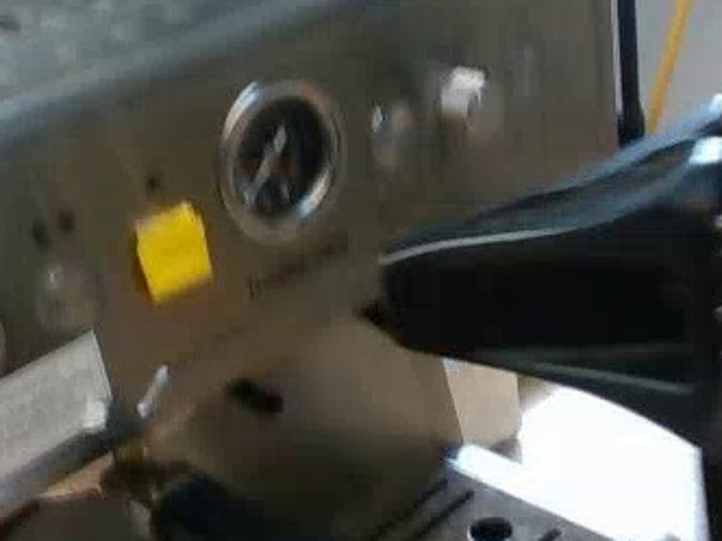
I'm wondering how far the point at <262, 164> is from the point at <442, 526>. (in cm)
It comes to 25.8 cm.
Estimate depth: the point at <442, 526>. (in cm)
Depth: 56.8 cm.
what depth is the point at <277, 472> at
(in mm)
About 538 mm from the camera.
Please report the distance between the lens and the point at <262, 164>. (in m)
Maybe 0.360 m.
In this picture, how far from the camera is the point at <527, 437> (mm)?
The point at <527, 437> sits about 715 mm away.
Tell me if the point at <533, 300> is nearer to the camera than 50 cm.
yes
